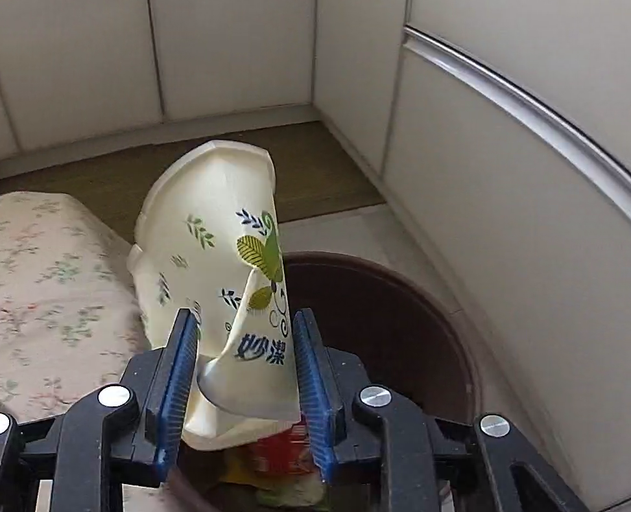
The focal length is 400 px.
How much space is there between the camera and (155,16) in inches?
28.57

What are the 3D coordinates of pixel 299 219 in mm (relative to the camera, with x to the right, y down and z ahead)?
(-34, -77, 839)

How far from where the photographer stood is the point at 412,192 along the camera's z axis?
0.712 meters

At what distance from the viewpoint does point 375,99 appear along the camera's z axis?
74.3 centimetres

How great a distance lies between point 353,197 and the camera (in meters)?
0.901

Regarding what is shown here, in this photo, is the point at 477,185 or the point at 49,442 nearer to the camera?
the point at 49,442

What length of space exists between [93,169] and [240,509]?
2.837ft

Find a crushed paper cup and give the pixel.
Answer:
(215,248)

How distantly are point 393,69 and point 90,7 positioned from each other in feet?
2.159

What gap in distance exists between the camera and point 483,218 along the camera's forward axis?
54.4cm

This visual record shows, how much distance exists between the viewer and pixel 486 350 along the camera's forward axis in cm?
63.2

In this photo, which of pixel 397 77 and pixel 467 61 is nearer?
pixel 467 61

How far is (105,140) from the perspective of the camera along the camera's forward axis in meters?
0.902

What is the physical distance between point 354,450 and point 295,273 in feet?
0.990

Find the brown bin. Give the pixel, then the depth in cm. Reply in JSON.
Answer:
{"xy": [416, 332], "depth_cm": 35.9}

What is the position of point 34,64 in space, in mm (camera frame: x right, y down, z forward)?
(-629, -437, 670)

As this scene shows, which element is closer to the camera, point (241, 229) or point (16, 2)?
point (241, 229)

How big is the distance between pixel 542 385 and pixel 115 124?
1.043m

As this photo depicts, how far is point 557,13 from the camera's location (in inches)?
12.47
